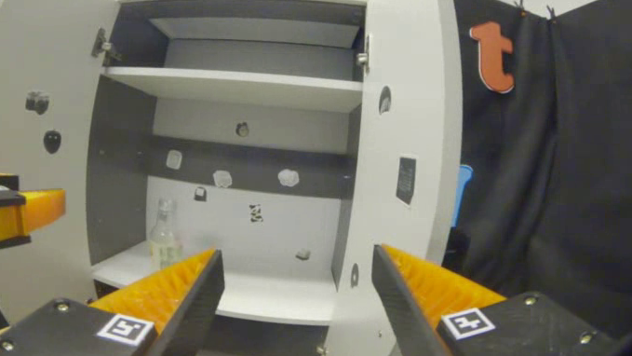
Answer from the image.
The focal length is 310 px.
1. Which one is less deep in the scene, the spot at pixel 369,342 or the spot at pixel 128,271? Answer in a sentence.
Between the spot at pixel 369,342 and the spot at pixel 128,271, the one closer to the camera is the spot at pixel 369,342.
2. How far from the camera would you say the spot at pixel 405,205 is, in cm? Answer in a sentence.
The spot at pixel 405,205 sits 24.5 cm from the camera.
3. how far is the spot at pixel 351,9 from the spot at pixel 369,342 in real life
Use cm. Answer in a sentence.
A string stretched from the spot at pixel 369,342 to the spot at pixel 351,9 would measure 57.5 cm.
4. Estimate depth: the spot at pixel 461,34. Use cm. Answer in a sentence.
The camera's distance to the spot at pixel 461,34 comes out to 81.1 cm.
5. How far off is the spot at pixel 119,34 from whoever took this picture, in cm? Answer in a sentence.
Measured from the camera, the spot at pixel 119,34 is 43.3 cm away.
